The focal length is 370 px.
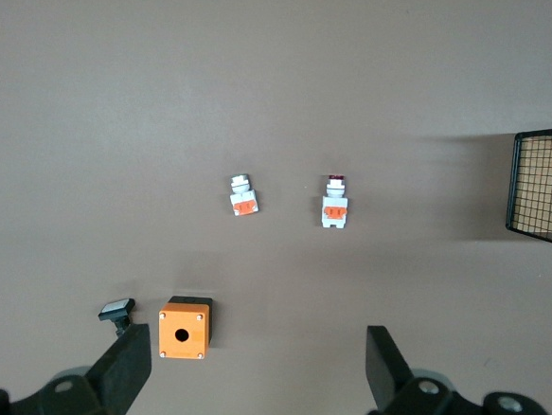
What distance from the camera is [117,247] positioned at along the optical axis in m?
0.62

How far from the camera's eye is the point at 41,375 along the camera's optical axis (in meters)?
0.65

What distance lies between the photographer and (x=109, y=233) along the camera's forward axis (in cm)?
61.5

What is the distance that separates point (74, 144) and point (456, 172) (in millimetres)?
623

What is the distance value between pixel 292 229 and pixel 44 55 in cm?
48.0

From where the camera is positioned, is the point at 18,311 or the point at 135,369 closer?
the point at 135,369

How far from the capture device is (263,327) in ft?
2.08

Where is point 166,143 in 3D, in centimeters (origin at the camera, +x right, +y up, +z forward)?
(-17.7, 10.3, 59.3)

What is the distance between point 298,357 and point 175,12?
60.0cm

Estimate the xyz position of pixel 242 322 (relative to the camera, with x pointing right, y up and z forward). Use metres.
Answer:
(-0.057, -0.198, 0.632)

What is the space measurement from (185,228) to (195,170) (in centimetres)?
9.9

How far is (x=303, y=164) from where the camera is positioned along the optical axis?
0.59m

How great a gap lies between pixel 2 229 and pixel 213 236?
1.166 ft

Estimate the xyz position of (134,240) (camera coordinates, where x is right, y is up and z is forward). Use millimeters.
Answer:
(-236, -54, 616)

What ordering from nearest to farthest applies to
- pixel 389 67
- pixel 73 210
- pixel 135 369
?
1. pixel 135 369
2. pixel 389 67
3. pixel 73 210

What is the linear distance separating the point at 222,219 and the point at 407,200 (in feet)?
1.01

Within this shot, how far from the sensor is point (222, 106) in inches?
22.99

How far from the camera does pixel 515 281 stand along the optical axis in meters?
0.61

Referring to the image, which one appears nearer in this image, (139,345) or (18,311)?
(139,345)

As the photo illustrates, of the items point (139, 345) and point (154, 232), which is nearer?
point (139, 345)

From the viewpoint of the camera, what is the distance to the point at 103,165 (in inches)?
23.59

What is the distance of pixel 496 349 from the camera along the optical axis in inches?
24.77

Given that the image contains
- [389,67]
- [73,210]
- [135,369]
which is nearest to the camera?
[135,369]
